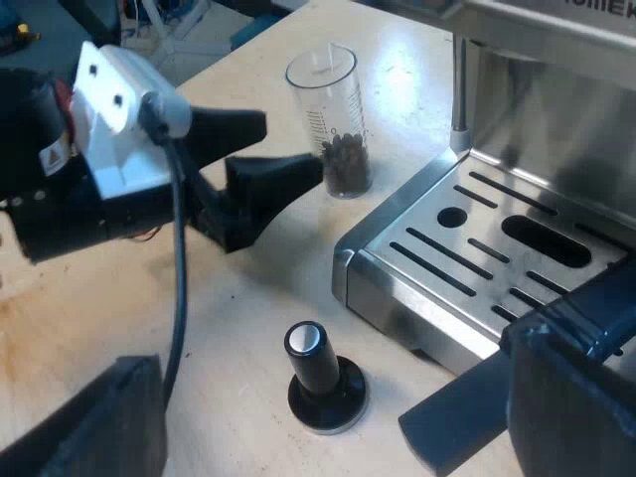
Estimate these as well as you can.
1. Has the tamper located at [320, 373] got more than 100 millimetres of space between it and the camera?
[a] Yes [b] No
a
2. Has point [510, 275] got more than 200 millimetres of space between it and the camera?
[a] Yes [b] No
a
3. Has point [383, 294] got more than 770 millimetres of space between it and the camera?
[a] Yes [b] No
b
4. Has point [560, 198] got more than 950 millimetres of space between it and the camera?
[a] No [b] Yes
a
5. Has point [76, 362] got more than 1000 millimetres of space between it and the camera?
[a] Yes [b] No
b
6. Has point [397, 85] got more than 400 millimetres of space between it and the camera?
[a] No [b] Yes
b
